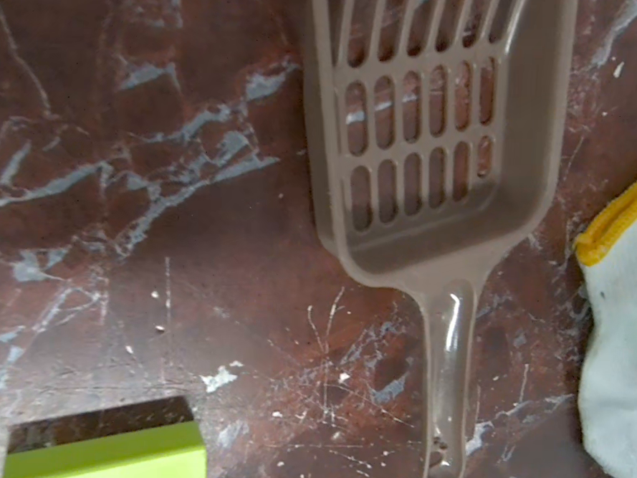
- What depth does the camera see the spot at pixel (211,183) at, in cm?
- The camera is 14.7 cm from the spot at pixel (211,183).
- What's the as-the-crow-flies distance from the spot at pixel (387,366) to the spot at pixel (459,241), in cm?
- 5.6 cm
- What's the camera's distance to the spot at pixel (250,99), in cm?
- 14.8 cm or so.
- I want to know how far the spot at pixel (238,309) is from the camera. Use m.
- It's roughly 0.160 m from the lens.
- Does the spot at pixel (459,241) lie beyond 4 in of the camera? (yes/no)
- yes
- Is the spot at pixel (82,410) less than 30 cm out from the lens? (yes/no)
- yes
